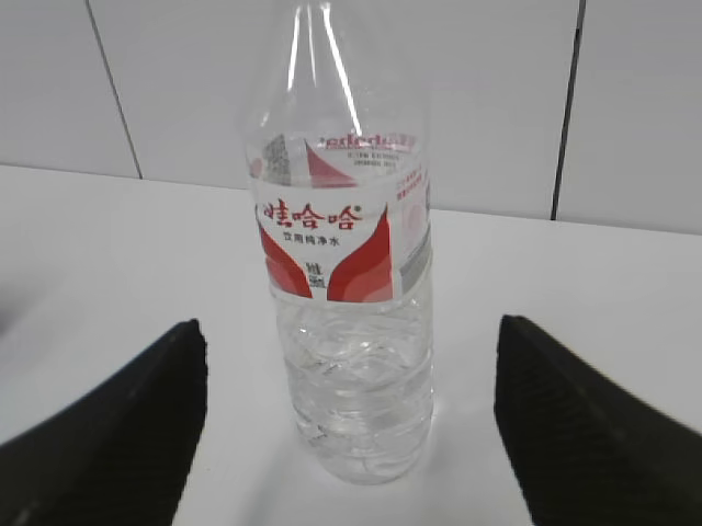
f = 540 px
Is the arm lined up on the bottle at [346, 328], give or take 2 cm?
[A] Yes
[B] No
B
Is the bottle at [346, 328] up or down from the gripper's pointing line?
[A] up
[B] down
B
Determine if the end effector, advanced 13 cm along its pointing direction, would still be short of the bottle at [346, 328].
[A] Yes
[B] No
B
